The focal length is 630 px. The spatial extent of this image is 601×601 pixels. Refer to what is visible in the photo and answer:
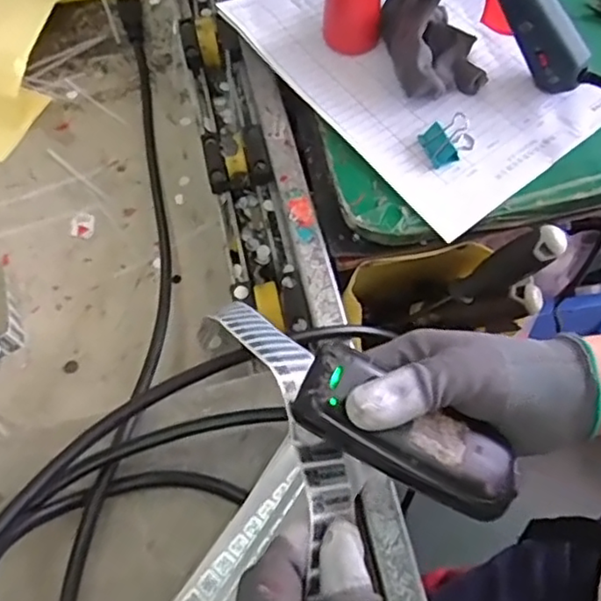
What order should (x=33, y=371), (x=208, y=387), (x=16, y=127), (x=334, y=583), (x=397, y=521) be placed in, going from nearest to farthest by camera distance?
(x=334, y=583) < (x=397, y=521) < (x=208, y=387) < (x=33, y=371) < (x=16, y=127)

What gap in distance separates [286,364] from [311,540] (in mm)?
89

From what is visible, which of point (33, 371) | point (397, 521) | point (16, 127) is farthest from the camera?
point (16, 127)

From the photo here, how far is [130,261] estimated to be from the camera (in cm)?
56.7

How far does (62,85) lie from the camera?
25.55 inches

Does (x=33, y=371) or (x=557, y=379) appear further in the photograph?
(x=33, y=371)

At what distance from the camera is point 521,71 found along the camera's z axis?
508mm

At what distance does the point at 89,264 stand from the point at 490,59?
1.285 feet

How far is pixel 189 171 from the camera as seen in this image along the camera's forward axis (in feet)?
1.958

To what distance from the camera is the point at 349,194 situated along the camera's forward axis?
0.470 m

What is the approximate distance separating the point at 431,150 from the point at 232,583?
1.063 ft

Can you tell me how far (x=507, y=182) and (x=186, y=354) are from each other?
28.6cm

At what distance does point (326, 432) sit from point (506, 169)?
0.904 ft

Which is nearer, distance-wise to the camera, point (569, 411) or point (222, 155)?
point (569, 411)

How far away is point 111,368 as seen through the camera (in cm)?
52.4

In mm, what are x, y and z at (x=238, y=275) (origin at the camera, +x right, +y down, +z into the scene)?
(-49, -20, 515)

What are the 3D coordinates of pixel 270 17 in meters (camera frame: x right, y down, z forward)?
(-0.027, -0.251, 0.546)

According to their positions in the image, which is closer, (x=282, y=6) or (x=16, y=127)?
(x=282, y=6)

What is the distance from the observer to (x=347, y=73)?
0.519m

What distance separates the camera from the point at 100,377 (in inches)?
20.49

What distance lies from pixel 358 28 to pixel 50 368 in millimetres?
370

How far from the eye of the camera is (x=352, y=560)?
295 millimetres

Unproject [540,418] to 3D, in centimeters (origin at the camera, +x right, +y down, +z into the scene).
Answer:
(11.8, 5.8, 31.0)
